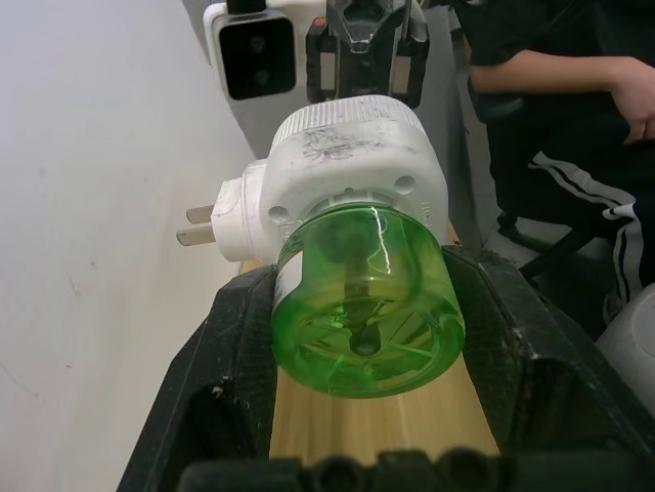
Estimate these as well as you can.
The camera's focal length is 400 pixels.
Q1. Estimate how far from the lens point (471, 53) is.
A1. About 798 mm from the camera.

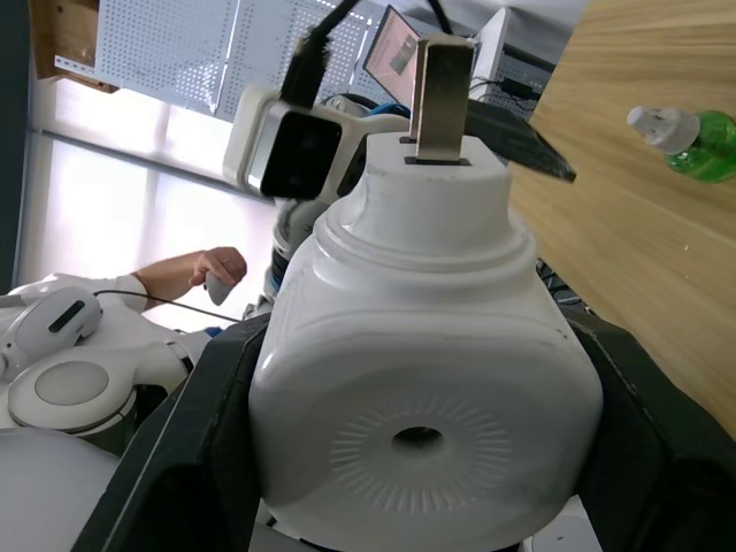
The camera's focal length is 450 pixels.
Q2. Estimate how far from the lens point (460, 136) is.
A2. About 70 mm from the camera.

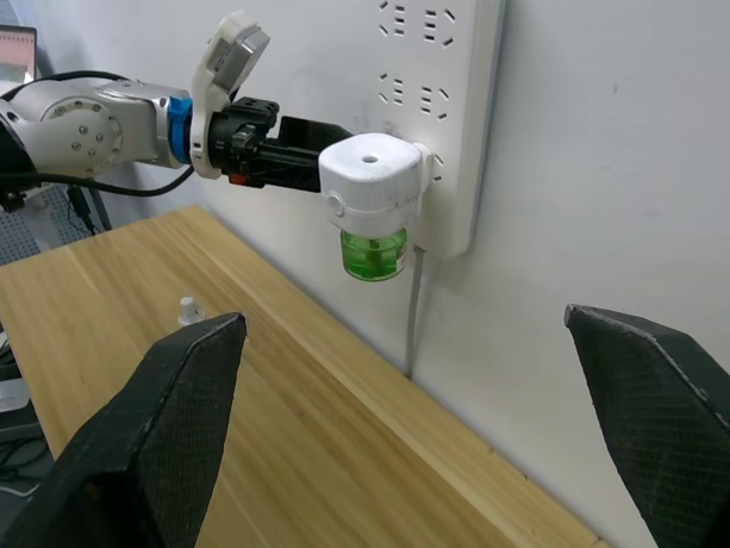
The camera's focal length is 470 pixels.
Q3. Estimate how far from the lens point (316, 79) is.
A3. About 386 mm from the camera.

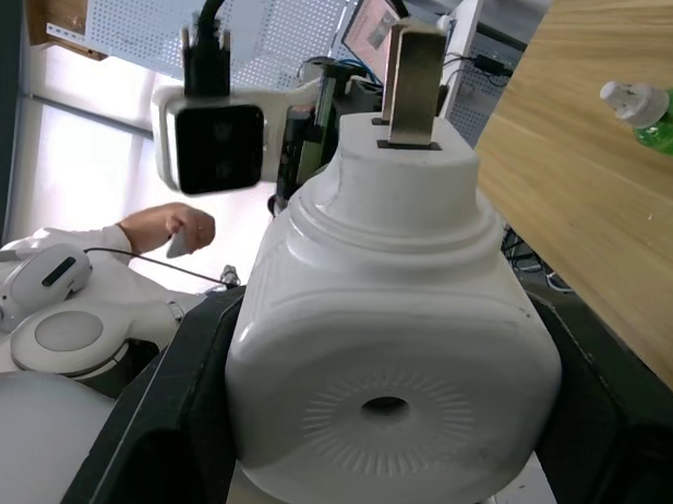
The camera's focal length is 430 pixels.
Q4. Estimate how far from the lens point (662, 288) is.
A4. About 301 mm from the camera.

